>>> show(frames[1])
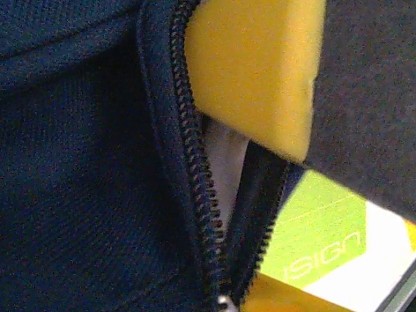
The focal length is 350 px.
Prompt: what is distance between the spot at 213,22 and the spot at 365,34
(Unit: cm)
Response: Roughly 3.1 cm.

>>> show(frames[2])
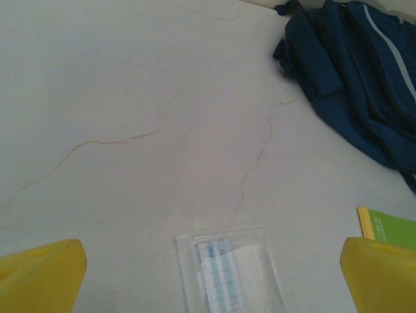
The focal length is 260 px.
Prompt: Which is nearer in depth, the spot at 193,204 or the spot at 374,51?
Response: The spot at 193,204 is nearer the lens.

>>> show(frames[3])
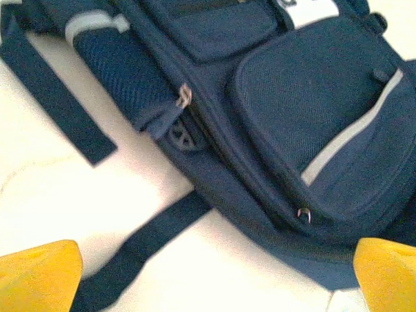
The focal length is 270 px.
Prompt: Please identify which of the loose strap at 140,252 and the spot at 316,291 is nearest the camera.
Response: The loose strap at 140,252 is closest.

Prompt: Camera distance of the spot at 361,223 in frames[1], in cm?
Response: Estimated at 28.1 cm.

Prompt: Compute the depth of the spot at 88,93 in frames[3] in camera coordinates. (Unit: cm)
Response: 22.9 cm or so.

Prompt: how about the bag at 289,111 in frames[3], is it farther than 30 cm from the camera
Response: no

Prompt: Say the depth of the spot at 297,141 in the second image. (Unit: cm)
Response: Estimated at 32.5 cm.

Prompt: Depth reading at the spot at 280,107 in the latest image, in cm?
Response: It's about 21.3 cm away.

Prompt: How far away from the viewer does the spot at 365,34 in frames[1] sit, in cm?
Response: The depth is 4.9 cm.

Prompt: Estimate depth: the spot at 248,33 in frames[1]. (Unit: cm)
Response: Somewhere near 6.2 cm.

